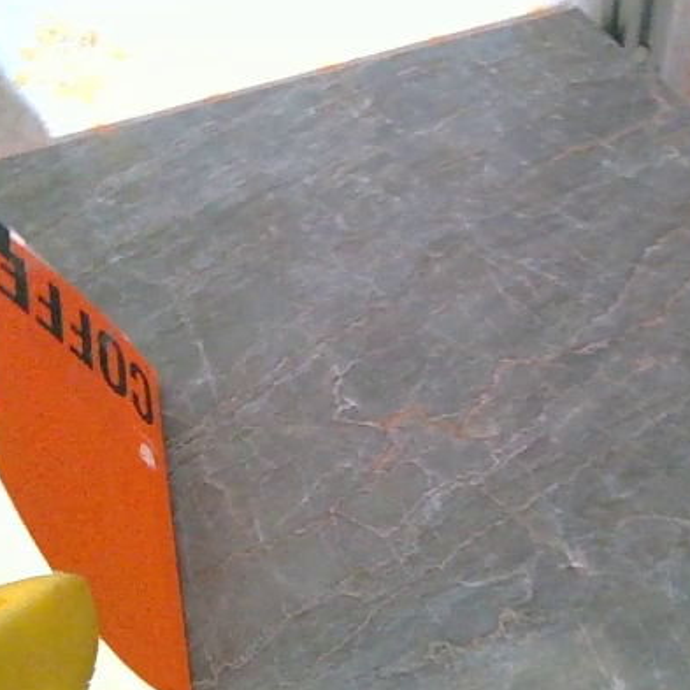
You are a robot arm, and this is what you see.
> From the fingertips, how far forward (along the gripper axis) is the filter pack seen at 44,446?
A) 7.5 centimetres B) 5.3 centimetres
A
> Where is the filter pack seen at 44,446 left-right relative to the gripper fingers, and how far?
A) left 9.9 centimetres B) right 9.9 centimetres
A
